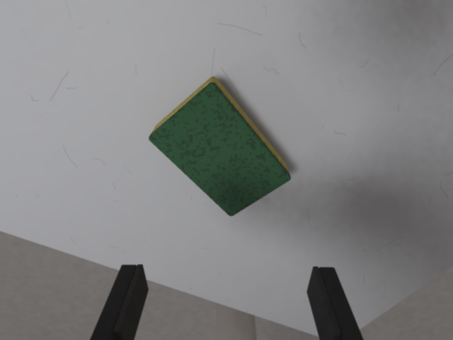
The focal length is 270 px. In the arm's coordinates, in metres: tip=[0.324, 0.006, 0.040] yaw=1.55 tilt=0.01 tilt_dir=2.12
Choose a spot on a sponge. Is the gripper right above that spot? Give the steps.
Sponge: at (220, 149)
Spot straight below the gripper: (227, 165)
Gap right in the picture ≈ -0.005 m
Gap up in the picture ≈ 0.014 m
Picture right, in the arm's axes = (cos(yaw), sin(yaw)) = (cos(1.55), sin(1.55)) = (0.021, 1.000)
Picture up, in the arm's axes = (-sin(yaw), cos(yaw)) = (-1.000, 0.021)
Move = gap right · picture right + gap up · picture up = -0.005 · (0.021, 1.000) + 0.014 · (-1.000, 0.021) = (-0.014, -0.005) m
Goal = tip + move = (0.324, 0.006) + (-0.014, -0.005) = (0.310, 0.001) m
Distance to move = √((-0.014)² + (-0.005)²) = 0.015 m
Lined up (within 0.02 m)? 0.015 < 0.02, so yes
